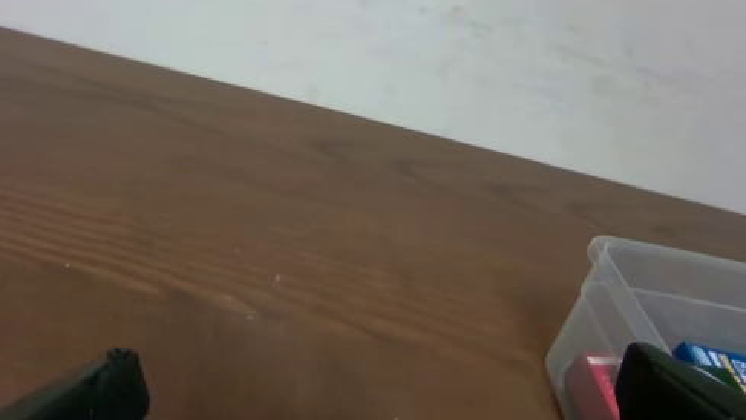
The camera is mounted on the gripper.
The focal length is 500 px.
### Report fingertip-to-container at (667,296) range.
30.5 cm.

